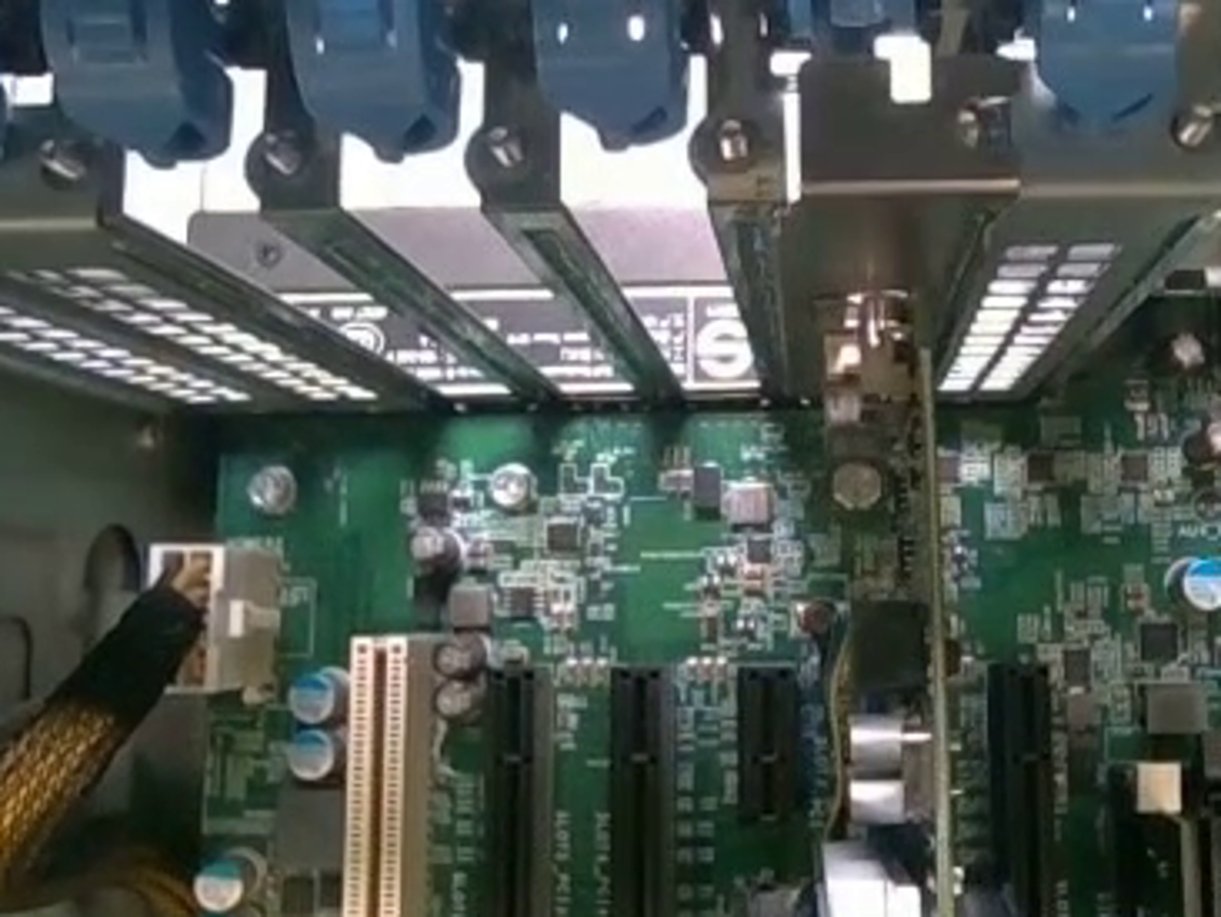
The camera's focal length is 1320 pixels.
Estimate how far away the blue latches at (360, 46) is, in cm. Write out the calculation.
Physical span ≈ 1.2 cm
Edge pixels: (294, 61), (441, 28)
Apparent span = √((441 - 294)² + (61 - 28)²) = 151 px
Distance = focal length × physical span / apparent span = 1320 × 1.2 / 151 = 10.5 cm
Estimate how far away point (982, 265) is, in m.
0.134
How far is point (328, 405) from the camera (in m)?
0.217
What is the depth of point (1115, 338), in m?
0.221
